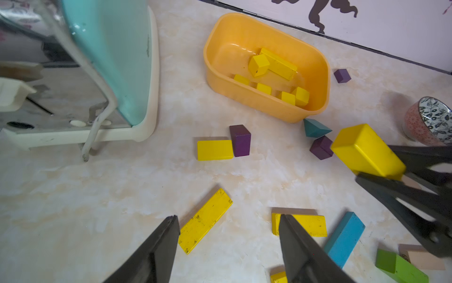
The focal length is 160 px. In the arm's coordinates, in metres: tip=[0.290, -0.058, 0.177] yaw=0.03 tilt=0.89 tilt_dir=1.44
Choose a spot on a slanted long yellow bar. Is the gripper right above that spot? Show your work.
Slanted long yellow bar: at (205, 220)
Where the gripper would land: (208, 215)
Offset right in the image ~ -0.003 m
Offset up in the image ~ -0.007 m
Image right, in the arm's axes = (cos(yaw), sin(yaw)) = (cos(0.03), sin(0.03)) = (1.000, 0.030)
Image up, in the arm's axes = (-sin(yaw), cos(yaw)) = (-0.030, 1.000)
Move = offset right * image right + offset up * image up = -0.003 * (1.000, 0.030) + (-0.007) * (-0.030, 1.000) = (-0.003, -0.007) m
Target = tip + move = (0.290, -0.058) + (-0.003, -0.007) = (0.287, -0.065) m
Distance to move = sqrt((-0.003)**2 + (-0.007)**2) = 0.008 m
Lined up (within 0.02 m)? 0.008 < 0.02, so yes
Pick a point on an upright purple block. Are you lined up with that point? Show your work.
Upright purple block: at (240, 141)
Where the gripper would land: (208, 215)
Offset right in the image ~ 0.050 m
Offset up in the image ~ 0.109 m
Image right, in the arm's axes = (cos(yaw), sin(yaw)) = (cos(0.03), sin(0.03)) = (1.000, 0.030)
Image up, in the arm's axes = (-sin(yaw), cos(yaw)) = (-0.030, 1.000)
Move = offset right * image right + offset up * image up = 0.050 * (1.000, 0.030) + 0.109 * (-0.030, 1.000) = (0.047, 0.111) m
Target = tip + move = (0.290, -0.058) + (0.047, 0.111) = (0.337, 0.053) m
Distance to move = sqrt(0.047**2 + 0.111**2) = 0.121 m
Lined up (within 0.02 m)? 0.121 >= 0.02, so no
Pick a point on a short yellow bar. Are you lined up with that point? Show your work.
Short yellow bar: at (215, 150)
Where the gripper would land: (208, 215)
Offset right in the image ~ 0.008 m
Offset up in the image ~ 0.094 m
Image right, in the arm's axes = (cos(yaw), sin(yaw)) = (cos(0.03), sin(0.03)) = (1.000, 0.030)
Image up, in the arm's axes = (-sin(yaw), cos(yaw)) = (-0.030, 1.000)
Move = offset right * image right + offset up * image up = 0.008 * (1.000, 0.030) + 0.094 * (-0.030, 1.000) = (0.005, 0.094) m
Target = tip + move = (0.290, -0.058) + (0.005, 0.094) = (0.295, 0.036) m
Distance to move = sqrt(0.005**2 + 0.094**2) = 0.094 m
Lined up (within 0.02 m)? 0.094 >= 0.02, so no
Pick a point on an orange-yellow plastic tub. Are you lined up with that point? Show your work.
Orange-yellow plastic tub: at (257, 106)
Where the gripper would land: (208, 215)
Offset right in the image ~ 0.085 m
Offset up in the image ~ 0.179 m
Image right, in the arm's axes = (cos(yaw), sin(yaw)) = (cos(0.03), sin(0.03)) = (1.000, 0.030)
Image up, in the arm's axes = (-sin(yaw), cos(yaw)) = (-0.030, 1.000)
Move = offset right * image right + offset up * image up = 0.085 * (1.000, 0.030) + 0.179 * (-0.030, 1.000) = (0.080, 0.182) m
Target = tip + move = (0.290, -0.058) + (0.080, 0.182) = (0.370, 0.124) m
Distance to move = sqrt(0.080**2 + 0.182**2) = 0.199 m
Lined up (within 0.02 m)? 0.199 >= 0.02, so no
